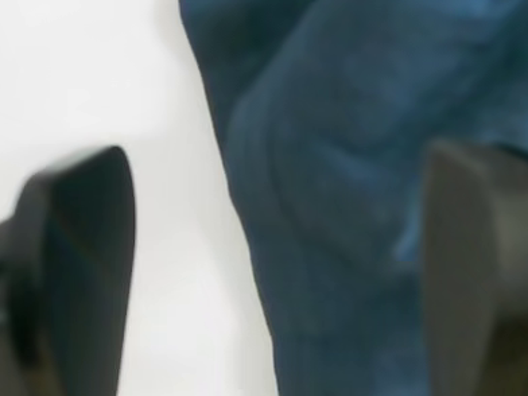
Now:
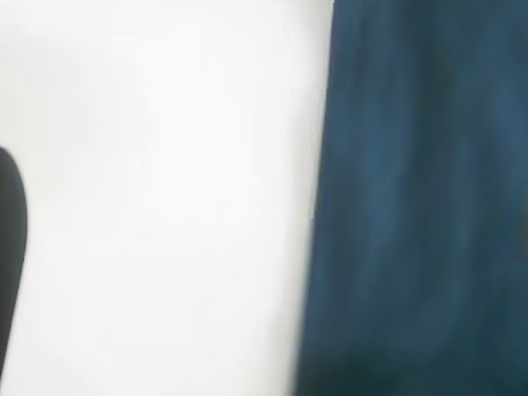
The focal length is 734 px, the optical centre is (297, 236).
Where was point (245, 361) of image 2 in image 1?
[171, 57]
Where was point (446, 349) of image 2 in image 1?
out of view
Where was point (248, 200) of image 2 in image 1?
out of view
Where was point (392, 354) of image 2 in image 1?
out of view
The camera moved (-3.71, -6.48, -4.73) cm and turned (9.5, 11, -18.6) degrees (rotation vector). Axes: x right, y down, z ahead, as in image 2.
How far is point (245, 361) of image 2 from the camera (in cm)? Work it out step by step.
Match in image 1: (171, 57)
Lens distortion: small
Corrected for the turn = (171, 57) rotated by (-9.5, -11, 18.6) degrees = (74, 121)
Disparity in y = 121 - 361 = -240 px
Pixels from centre = 121 - 236 = -115 px
Depth = (focal length × move down - pixels from centre × move ahead) / disparity = (734 × (-6.48) - (-115) × (-4.73)) / (-240) = (-4756.32 - 543.95) / (-240) = -5300.27 / (-240) = 22.1 cm
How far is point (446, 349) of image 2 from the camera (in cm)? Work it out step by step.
Match in image 1: out of view, so can't triangulate
Depth by eye ≈ 20.4 cm
